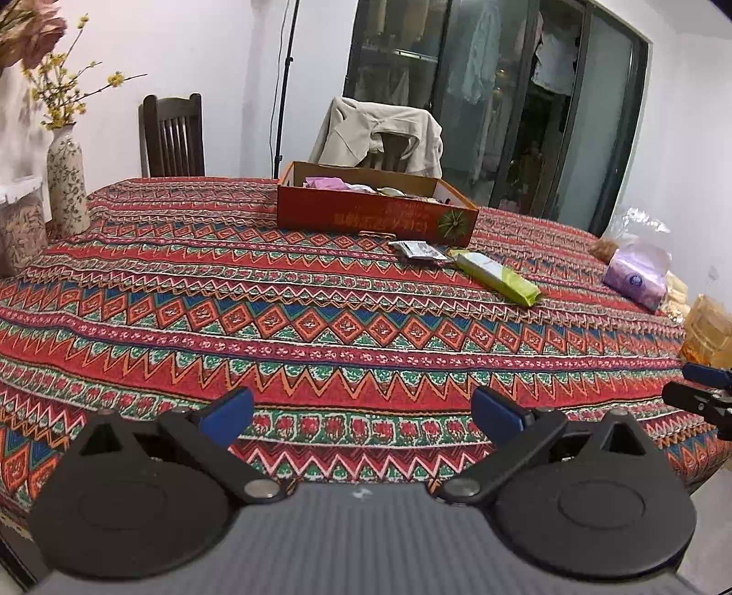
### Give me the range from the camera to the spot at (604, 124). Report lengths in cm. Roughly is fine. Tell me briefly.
Estimated at 192 cm.

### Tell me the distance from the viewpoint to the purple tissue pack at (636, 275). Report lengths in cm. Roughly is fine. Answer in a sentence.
It's about 51 cm away.

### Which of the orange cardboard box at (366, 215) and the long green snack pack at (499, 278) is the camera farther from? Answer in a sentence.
It's the orange cardboard box.

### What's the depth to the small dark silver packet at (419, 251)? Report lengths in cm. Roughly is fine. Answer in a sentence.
I'd say 49 cm.

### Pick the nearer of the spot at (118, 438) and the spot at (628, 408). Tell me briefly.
the spot at (118, 438)

